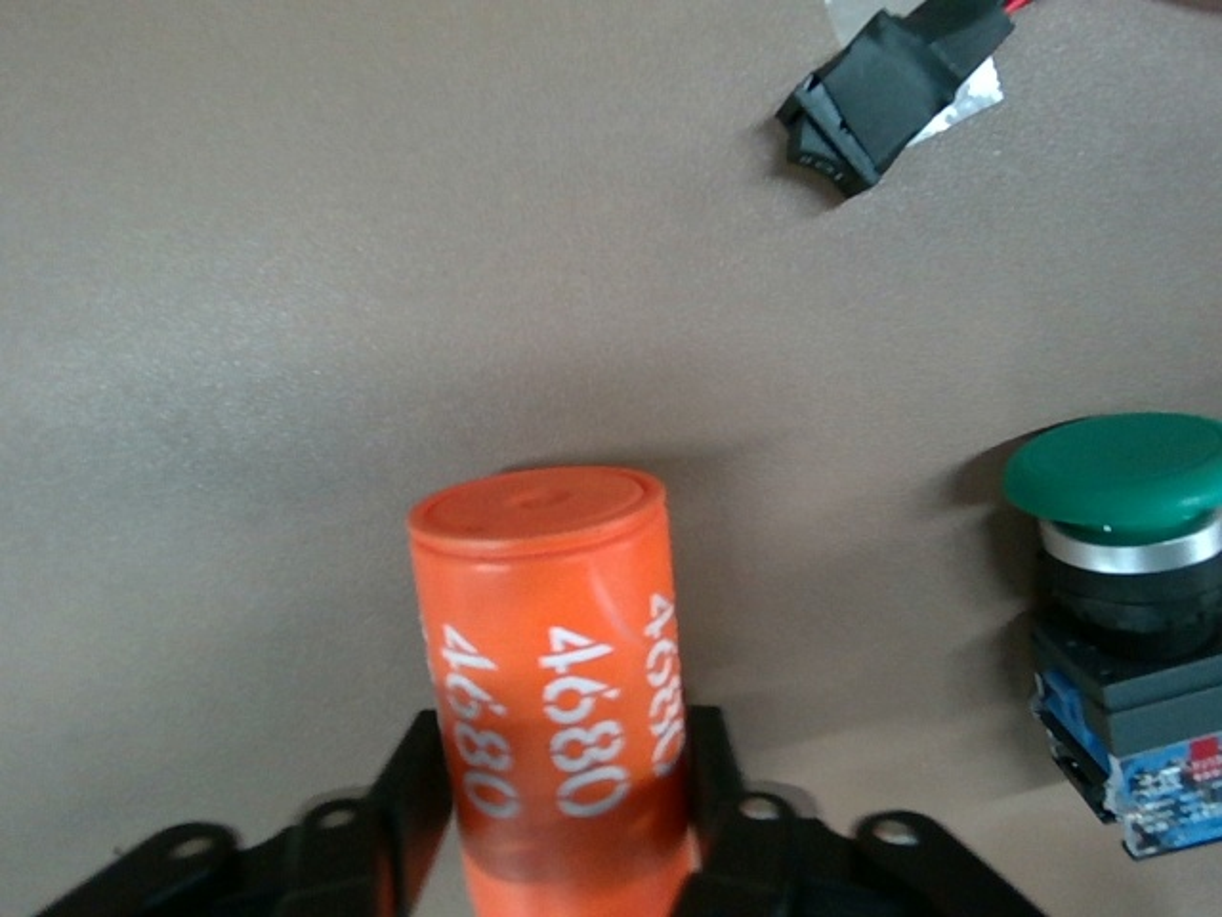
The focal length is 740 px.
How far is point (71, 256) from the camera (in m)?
0.147
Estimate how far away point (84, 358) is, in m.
0.152
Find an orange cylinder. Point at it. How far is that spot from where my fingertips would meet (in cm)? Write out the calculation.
Where the fingertips would meet: at (570, 746), depth ≈ 16.4 cm
Orange cylinder: at (556, 696), depth ≈ 11.9 cm
Ahead = object depth - fingertip depth = 11.9 - 16.4 = -4.5 cm
Right of the fingertips ≈ 0.1 cm
Down from the fingertips ≈ -2.5 cm
Straight-line distance = √(ahead² + right² + down²) = √((-4.5)² + 0.1² + (-2.5)²) = 5.1 cm
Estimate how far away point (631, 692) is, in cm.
12.4
